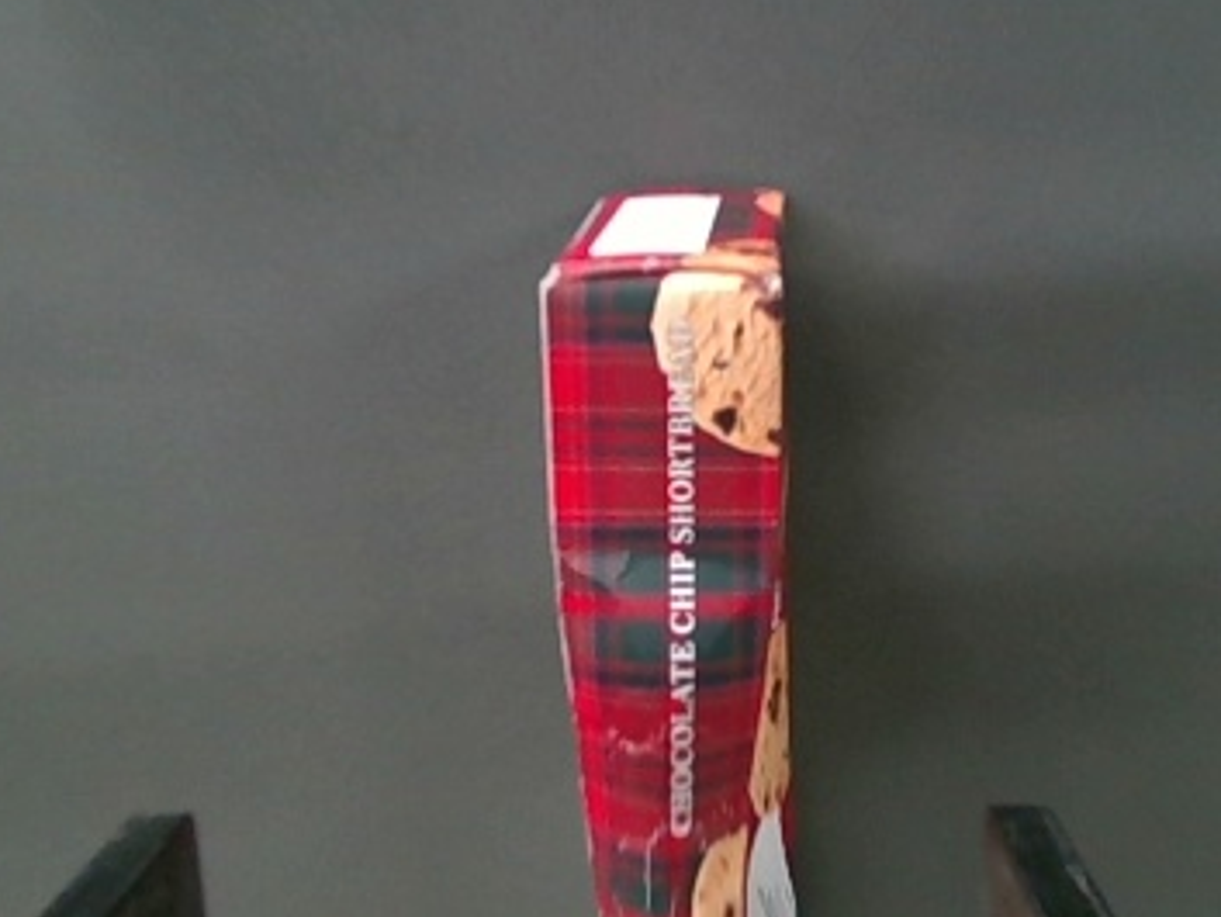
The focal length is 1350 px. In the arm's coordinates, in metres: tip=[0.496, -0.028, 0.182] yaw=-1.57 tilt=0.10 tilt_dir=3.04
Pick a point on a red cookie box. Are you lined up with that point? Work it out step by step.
Red cookie box: at (679, 683)
Spot straight below the gripper: (605, 630)
Offset right in the image: about 0.011 m
Offset up in the image: about -0.009 m
Image right, in the arm's axes = (cos(yaw), sin(yaw)) = (cos(-1.57), sin(-1.57)) = (0.001, -1.000)
Image up, in the arm's axes = (-sin(yaw), cos(yaw)) = (1.000, 0.001)
Move = offset right * image right + offset up * image up = 0.011 * (0.001, -1.000) + (-0.009) * (1.000, 0.001) = (-0.009, -0.011) m
Goal = tip + move = (0.496, -0.028) + (-0.009, -0.011) = (0.487, -0.039) m
Distance to move = sqrt((-0.009)^2 + (-0.011)^2) = 0.014 m
Lined up (within 0.02 m)? 0.014 < 0.02, so yes
